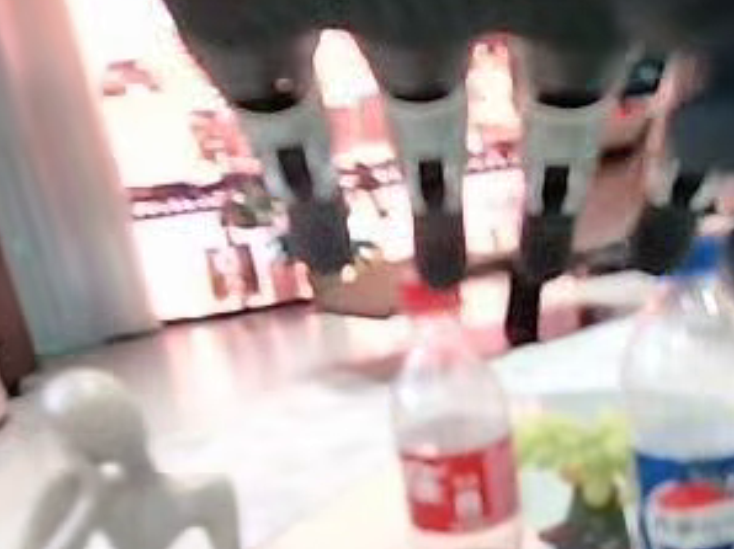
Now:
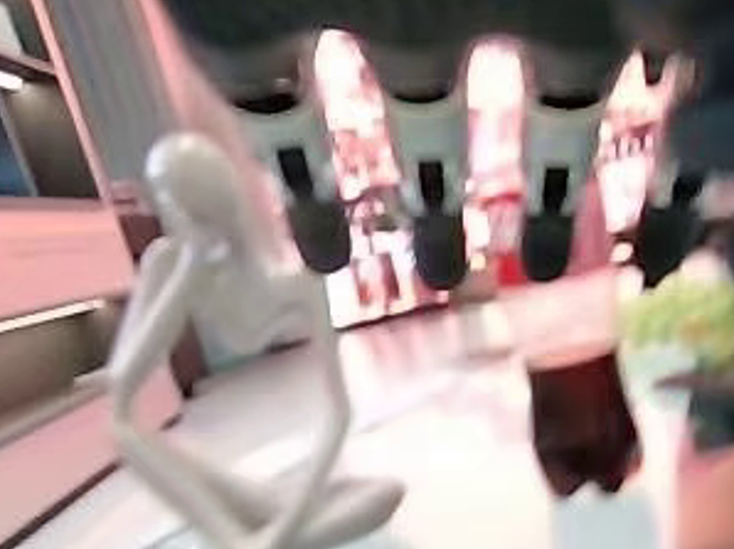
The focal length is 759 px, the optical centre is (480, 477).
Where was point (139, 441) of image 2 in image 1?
out of view
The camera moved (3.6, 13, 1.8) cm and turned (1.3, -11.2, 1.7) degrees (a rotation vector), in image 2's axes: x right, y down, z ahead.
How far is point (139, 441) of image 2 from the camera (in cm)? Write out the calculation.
Match in image 1: out of view, so can't triangulate
Depth ≈ 34.3 cm
